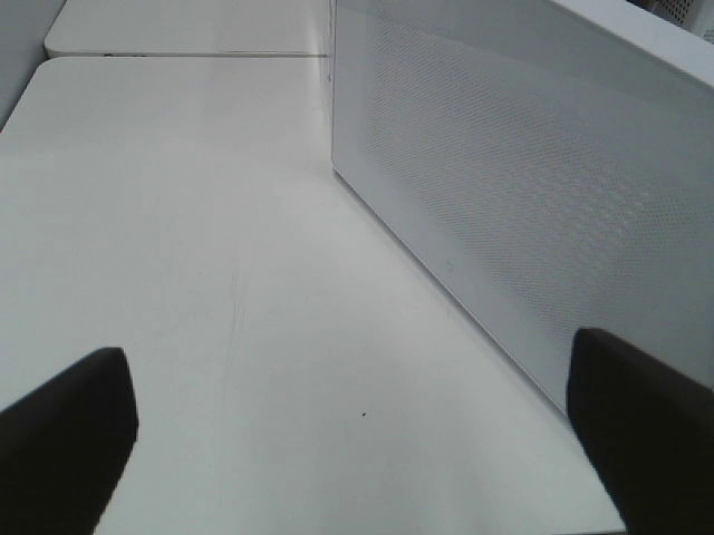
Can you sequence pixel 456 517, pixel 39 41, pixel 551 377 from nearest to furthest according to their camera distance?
pixel 456 517 → pixel 551 377 → pixel 39 41

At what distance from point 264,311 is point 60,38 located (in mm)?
521

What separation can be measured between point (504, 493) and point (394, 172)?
0.812ft

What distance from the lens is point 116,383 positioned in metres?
0.113

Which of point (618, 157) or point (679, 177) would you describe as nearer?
point (679, 177)

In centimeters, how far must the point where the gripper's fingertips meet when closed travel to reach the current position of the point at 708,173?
19.5

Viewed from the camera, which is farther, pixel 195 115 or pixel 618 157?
pixel 195 115

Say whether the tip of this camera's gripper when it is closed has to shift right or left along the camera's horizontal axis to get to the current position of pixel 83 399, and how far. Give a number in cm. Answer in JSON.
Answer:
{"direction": "left", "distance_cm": 4.9}

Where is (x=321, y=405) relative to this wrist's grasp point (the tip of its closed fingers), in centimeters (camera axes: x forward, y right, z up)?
(26.7, -2.3, -8.2)

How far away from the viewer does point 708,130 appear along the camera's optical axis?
22.5 centimetres

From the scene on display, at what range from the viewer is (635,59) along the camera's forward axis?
0.240 metres

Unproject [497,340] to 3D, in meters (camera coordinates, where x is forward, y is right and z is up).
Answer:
(0.423, 0.109, -0.075)

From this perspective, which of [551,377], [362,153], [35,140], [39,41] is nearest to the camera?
[551,377]

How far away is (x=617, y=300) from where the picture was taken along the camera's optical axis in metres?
0.303

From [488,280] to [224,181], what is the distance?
0.281 m

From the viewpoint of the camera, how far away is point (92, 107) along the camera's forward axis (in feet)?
2.034

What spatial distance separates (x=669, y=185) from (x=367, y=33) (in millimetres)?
246

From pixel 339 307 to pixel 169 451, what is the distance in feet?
0.527

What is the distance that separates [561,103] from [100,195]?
1.386 feet

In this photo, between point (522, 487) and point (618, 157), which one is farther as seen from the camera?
point (522, 487)

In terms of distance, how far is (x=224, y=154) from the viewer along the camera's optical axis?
0.572m

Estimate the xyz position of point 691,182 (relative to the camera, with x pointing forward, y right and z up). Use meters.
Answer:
(0.241, 0.145, 0.026)

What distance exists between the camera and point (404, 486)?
352 millimetres

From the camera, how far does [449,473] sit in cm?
35.8

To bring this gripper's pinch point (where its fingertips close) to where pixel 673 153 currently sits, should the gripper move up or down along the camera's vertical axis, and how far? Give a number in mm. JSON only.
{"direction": "up", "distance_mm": 71}

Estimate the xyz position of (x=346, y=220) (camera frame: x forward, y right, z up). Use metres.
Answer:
(0.511, -0.008, 0.022)

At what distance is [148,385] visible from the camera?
394 millimetres
